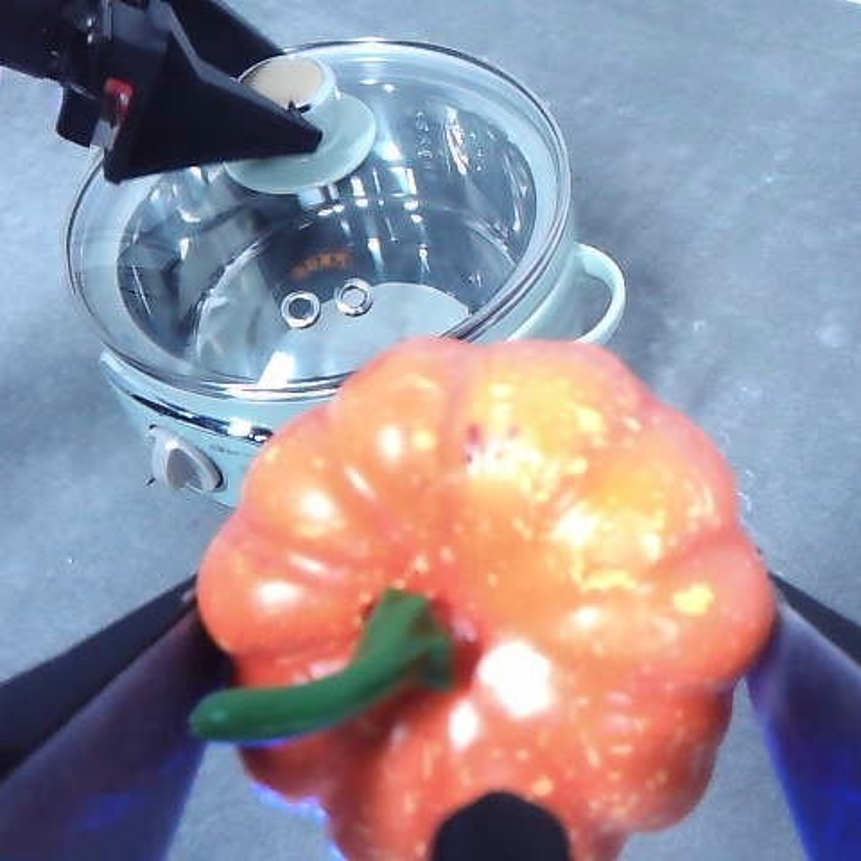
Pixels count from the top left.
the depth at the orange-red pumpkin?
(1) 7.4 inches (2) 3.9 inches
2
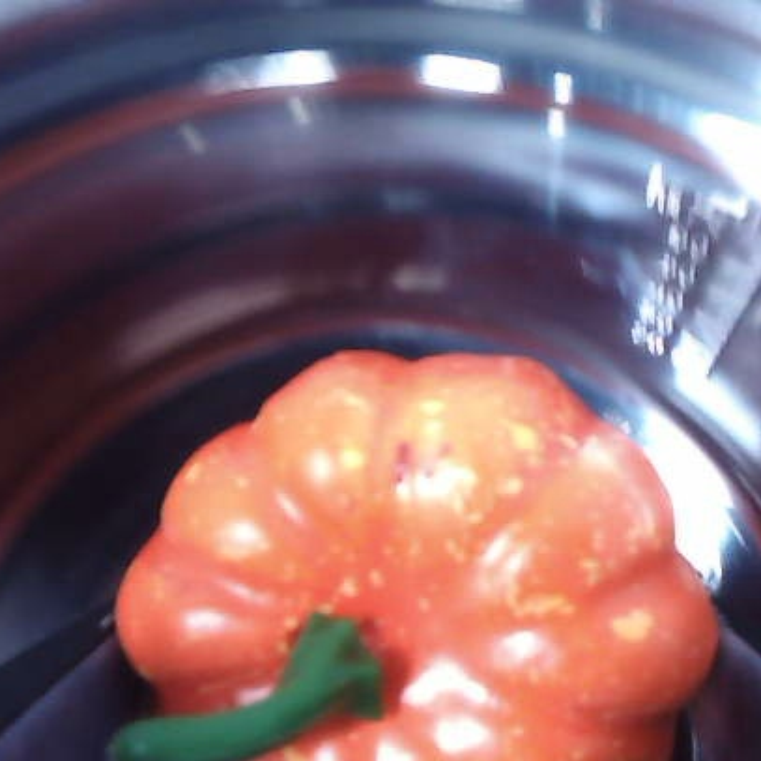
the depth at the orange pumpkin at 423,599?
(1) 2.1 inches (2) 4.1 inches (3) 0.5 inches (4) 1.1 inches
2
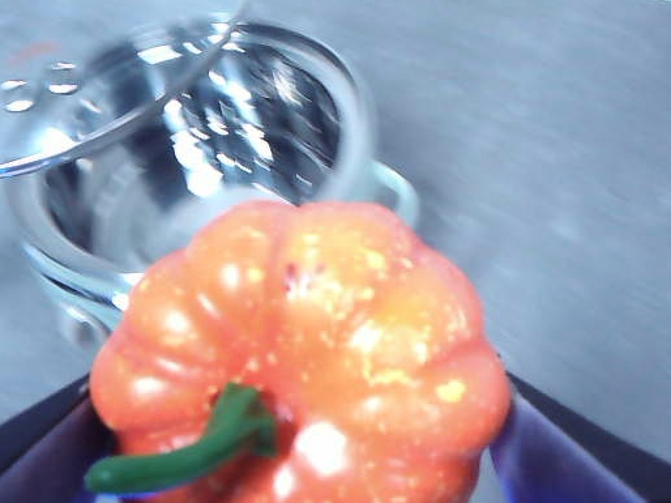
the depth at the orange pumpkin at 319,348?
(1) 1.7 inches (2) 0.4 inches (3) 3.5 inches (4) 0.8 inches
3
